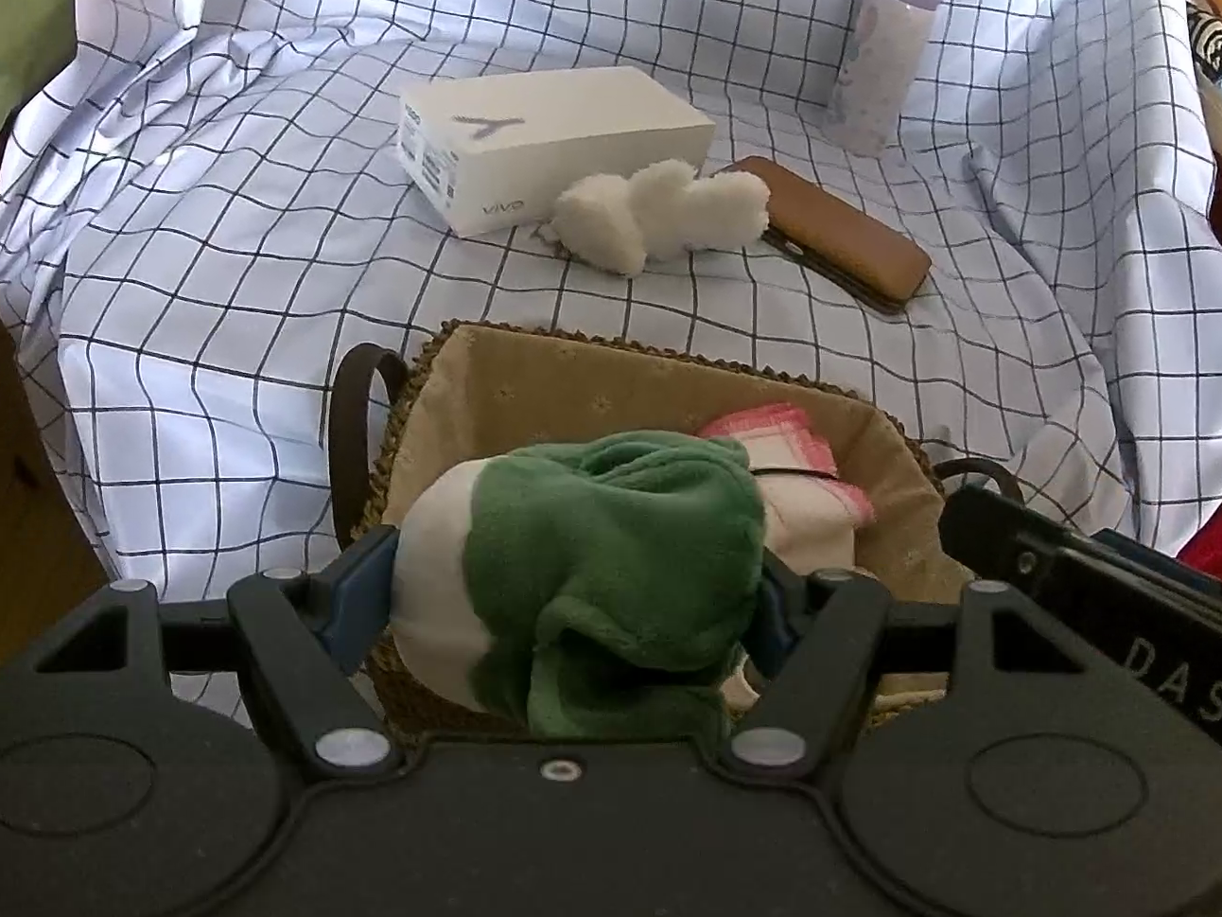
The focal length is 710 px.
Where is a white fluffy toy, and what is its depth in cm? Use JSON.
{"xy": [659, 212], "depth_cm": 35.4}
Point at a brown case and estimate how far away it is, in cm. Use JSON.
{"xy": [811, 225], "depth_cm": 41.4}
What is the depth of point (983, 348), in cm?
38.2
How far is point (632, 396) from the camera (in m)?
0.330
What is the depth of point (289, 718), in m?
0.063
